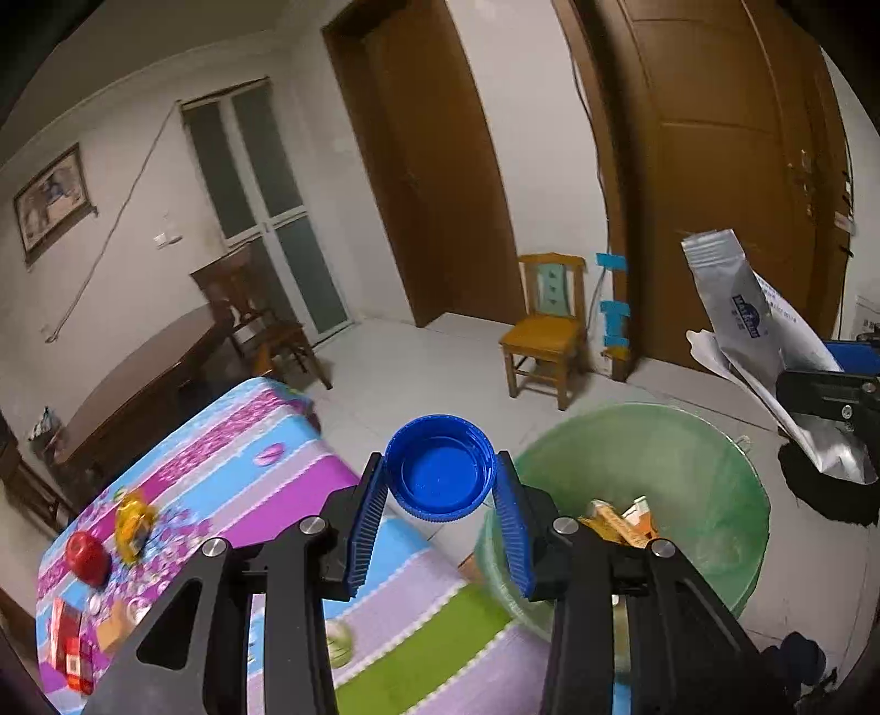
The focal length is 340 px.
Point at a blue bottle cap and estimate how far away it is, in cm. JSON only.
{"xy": [441, 465], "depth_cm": 12.0}
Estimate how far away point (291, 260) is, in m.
2.026
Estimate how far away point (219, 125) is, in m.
1.332
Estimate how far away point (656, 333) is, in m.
1.187
